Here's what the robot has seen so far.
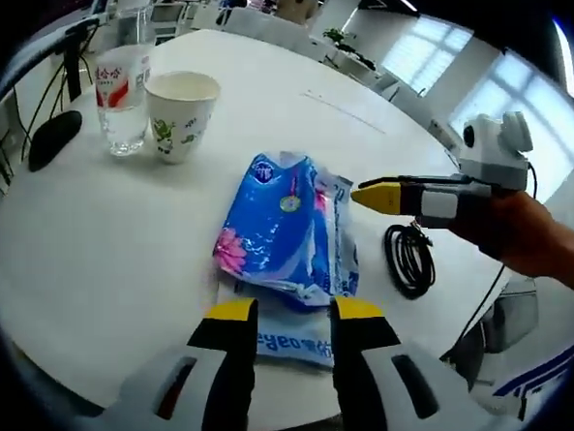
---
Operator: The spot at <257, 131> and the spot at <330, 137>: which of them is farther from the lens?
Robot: the spot at <330, 137>
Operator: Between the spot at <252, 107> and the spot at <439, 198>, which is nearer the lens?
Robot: the spot at <439, 198>
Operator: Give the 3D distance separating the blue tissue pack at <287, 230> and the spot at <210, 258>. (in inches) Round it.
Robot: 3 inches
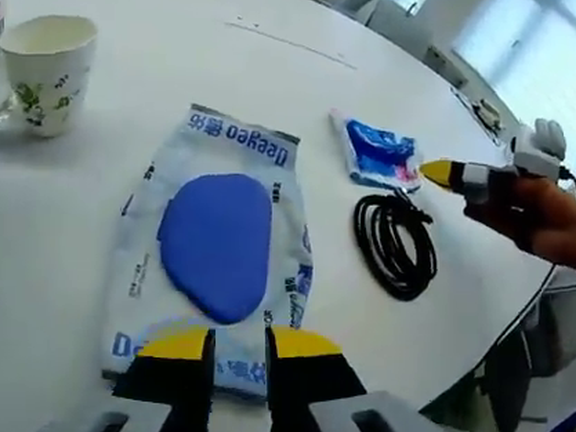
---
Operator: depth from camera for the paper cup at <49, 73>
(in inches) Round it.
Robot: 5 inches
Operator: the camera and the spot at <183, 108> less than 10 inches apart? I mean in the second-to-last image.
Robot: yes
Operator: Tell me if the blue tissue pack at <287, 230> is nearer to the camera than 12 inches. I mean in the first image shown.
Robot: yes
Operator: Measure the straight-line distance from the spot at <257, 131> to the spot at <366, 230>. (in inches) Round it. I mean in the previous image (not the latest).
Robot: 8 inches
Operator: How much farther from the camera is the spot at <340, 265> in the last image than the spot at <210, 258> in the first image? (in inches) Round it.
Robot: 3 inches
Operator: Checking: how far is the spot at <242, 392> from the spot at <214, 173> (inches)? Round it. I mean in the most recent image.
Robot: 6 inches
